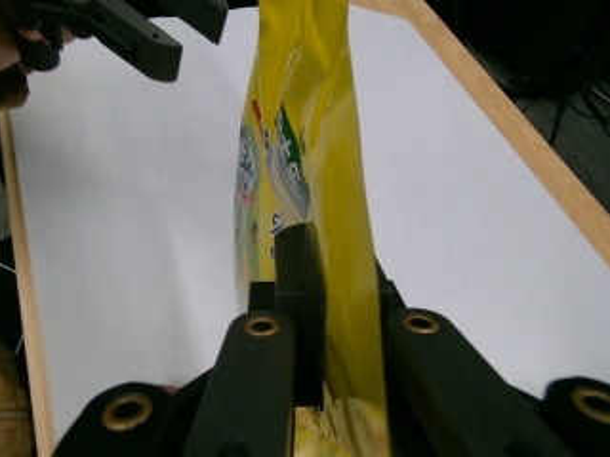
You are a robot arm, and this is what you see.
Please tell me the depth of the pouch at pixel (x=307, y=122) as seen from the camera. Tell me briefly. -> Approximately 88 millimetres.
3000 millimetres: is the spot at pixel (x=496, y=69) farther than that from the camera? -> no
Depth to the spot at pixel (x=75, y=185), please. Tell me briefly. -> Approximately 365 millimetres.
